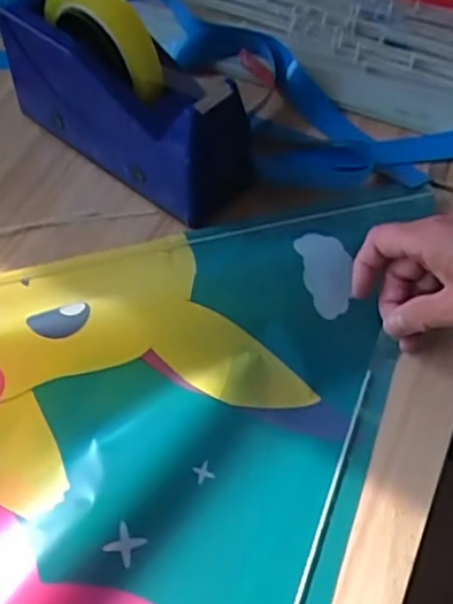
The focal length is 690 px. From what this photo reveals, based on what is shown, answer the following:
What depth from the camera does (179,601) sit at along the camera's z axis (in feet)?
1.181

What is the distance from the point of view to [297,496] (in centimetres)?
39.9

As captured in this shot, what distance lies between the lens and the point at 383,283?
0.445m

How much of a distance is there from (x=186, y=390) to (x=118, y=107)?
207 millimetres

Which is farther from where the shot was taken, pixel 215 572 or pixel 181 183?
pixel 181 183

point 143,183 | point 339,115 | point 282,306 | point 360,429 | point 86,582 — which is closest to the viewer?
point 86,582

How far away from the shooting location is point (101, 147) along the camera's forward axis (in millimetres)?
527

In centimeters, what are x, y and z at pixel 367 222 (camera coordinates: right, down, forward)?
(10.5, -5.9, 51.7)

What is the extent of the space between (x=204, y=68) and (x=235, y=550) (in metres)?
0.449

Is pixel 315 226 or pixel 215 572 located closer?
pixel 215 572

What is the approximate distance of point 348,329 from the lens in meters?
0.446

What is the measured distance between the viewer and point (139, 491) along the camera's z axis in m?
0.383

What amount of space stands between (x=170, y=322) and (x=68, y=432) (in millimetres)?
89

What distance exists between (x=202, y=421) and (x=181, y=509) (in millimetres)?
53

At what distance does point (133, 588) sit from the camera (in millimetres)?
361

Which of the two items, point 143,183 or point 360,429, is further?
point 143,183

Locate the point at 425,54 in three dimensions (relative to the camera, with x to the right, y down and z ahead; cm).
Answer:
(18.3, -22.7, 64.3)

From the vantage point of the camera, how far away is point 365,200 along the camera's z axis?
0.524 meters

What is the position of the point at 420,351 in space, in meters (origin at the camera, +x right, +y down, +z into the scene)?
(0.127, 0.033, 0.452)

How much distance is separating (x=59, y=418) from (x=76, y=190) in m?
0.216

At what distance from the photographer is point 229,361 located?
0.429 meters

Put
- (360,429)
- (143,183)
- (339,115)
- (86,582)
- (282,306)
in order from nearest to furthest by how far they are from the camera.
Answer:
(86,582), (360,429), (282,306), (143,183), (339,115)

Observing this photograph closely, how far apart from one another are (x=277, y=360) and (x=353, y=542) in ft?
0.385
